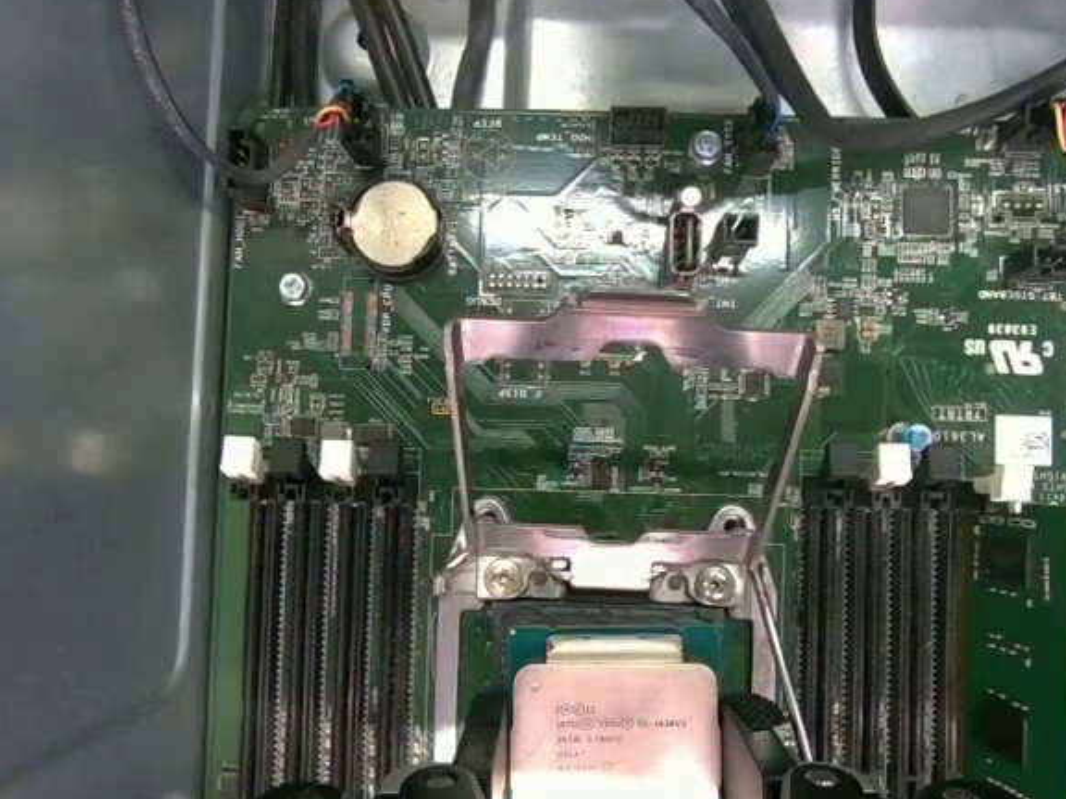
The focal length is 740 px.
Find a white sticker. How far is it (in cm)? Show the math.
Pixel: (1022, 435)
Endpoints: (994, 441), (1052, 441)
Span in the image = 1052 − 994 = 58 px
Actual span ≈ 1.3 cm
Depth = focal length × actual span ÷ span in the image = 740 × 1.3 ÷ 58 = 16.6 cm
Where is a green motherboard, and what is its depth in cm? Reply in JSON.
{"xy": [976, 282], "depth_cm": 16.9}
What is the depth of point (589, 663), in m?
0.156
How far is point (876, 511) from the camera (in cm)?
16.2
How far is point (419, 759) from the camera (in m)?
0.164
